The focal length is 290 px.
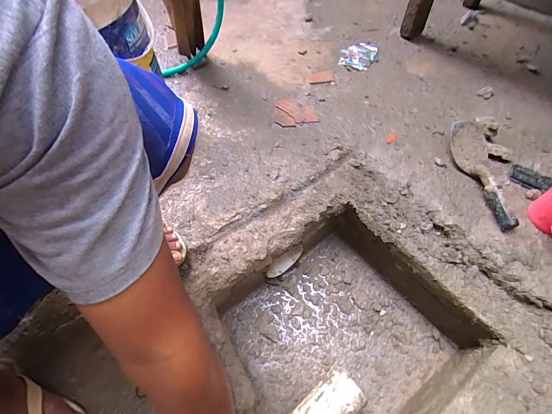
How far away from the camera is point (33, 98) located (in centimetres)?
14.3

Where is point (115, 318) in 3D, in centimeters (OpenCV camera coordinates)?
(-12.0, 8.4, 22.1)

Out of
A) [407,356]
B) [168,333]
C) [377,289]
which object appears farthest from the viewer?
[377,289]

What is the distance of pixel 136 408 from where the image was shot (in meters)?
0.47

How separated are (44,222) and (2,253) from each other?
0.25m

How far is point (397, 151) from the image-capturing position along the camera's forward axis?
2.291ft

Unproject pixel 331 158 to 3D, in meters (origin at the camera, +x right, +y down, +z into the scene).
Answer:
(0.133, -0.116, 0.709)

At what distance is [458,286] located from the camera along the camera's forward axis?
0.57 m

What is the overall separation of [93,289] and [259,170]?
51.4 cm

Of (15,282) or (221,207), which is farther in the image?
(221,207)

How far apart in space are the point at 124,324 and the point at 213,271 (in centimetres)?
37.7

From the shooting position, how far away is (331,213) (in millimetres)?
688

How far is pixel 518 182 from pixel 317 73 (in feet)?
1.88

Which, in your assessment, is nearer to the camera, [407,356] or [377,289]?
[407,356]

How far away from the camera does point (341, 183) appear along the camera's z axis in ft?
2.30

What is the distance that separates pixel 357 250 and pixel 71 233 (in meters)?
0.73

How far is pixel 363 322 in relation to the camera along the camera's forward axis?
72.5 centimetres

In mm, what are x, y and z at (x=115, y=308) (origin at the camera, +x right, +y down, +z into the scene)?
(-118, 74, 215)

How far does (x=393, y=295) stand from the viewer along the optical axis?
75.4cm

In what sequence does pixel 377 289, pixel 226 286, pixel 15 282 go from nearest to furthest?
pixel 15 282 < pixel 226 286 < pixel 377 289

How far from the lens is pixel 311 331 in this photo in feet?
2.36

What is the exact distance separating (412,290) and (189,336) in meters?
0.59
